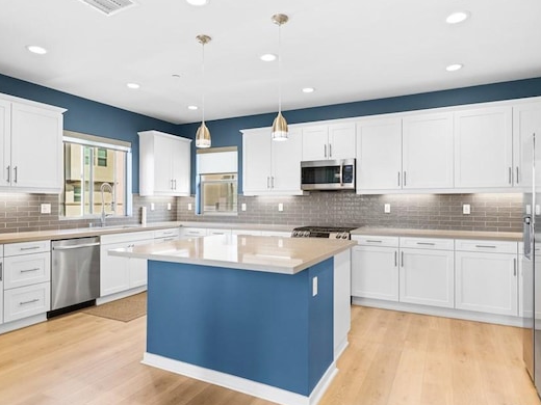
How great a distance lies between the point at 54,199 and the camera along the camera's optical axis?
4.42 meters

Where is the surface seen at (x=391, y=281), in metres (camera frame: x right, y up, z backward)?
(1.41, -0.93, -4.25)

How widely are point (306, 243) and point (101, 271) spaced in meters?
2.77

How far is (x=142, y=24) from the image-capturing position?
280 centimetres

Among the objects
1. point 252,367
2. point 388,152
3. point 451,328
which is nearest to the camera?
point 252,367

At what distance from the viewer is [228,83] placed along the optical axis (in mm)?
4233

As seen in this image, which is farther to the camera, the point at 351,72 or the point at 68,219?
the point at 68,219

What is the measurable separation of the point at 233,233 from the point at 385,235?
2.15 m

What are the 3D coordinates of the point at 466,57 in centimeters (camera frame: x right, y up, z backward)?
(187, 139, -349)

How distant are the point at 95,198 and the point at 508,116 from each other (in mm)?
5261

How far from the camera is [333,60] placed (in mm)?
3554

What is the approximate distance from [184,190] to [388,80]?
3658 mm

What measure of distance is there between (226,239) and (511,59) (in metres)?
3.24

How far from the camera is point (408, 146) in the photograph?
4.45 meters

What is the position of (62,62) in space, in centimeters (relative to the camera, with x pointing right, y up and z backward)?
(-206, 139, -353)

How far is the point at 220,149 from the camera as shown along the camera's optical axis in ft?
20.0

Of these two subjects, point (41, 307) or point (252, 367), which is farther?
point (41, 307)

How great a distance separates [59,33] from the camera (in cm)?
294

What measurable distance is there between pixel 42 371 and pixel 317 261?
226 centimetres

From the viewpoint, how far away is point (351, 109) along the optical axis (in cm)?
507

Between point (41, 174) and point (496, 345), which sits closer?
point (496, 345)

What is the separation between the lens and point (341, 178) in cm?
474

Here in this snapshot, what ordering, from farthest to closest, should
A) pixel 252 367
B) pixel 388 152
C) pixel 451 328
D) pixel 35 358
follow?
pixel 388 152
pixel 451 328
pixel 35 358
pixel 252 367
